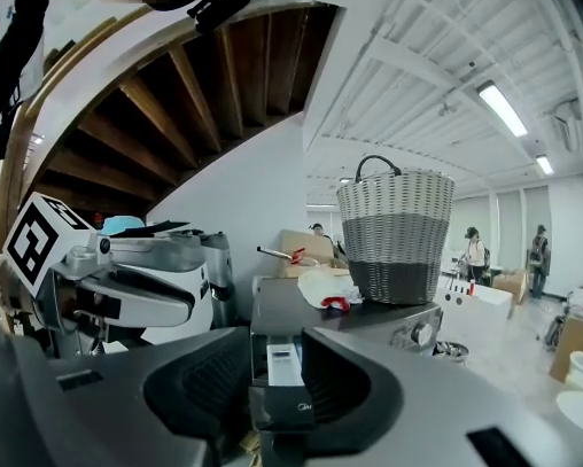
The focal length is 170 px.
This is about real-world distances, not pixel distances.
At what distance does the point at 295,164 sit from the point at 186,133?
114.4 cm

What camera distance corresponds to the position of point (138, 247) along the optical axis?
0.407 metres

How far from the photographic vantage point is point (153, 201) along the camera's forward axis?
145.5 cm

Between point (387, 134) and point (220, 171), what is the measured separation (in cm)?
254.8

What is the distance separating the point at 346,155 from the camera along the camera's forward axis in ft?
10.605

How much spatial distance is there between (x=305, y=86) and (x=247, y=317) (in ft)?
8.430

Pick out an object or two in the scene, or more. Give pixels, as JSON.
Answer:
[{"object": "drawer", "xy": [278, 383]}]

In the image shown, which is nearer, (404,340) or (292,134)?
(404,340)

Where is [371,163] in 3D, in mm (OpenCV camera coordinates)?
(1728, -1508, 3500)

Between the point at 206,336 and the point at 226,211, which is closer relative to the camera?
the point at 206,336

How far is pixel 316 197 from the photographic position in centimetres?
530.2

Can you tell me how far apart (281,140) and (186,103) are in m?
1.121

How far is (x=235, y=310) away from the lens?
1437mm

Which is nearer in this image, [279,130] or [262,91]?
[262,91]

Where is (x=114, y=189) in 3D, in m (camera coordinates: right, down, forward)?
(-1.320, -0.360, 0.903)

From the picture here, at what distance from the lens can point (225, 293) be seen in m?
1.200

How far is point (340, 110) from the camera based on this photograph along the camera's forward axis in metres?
1.952

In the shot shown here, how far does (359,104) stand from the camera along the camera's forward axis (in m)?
1.813
